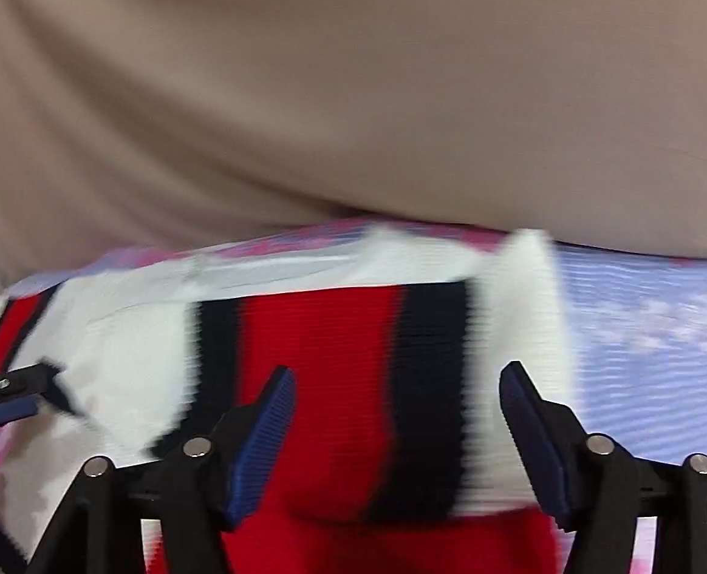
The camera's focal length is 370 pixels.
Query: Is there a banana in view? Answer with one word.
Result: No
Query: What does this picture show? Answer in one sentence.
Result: Black gripper fingers are positioned over a white, red and black striped cloth lying on a patterned cover, with a plain beige fabric behind it.
Query: What distance separates the bedcover seen at (701, 331) from the camera? In metres, please.
Result: 0.157
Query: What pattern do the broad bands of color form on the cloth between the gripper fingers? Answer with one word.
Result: Stripes
Query: How far into the scene is the spot at pixel (572, 135), counting from the camera? In metres, please.
Result: 0.188
Query: Can you tell how far the spot at pixel (590, 298) is from the camera? In metres, please.
Result: 0.209
Query: What's the camera depth reading for the spot at pixel (104, 441)? In metres, please.
Result: 0.215
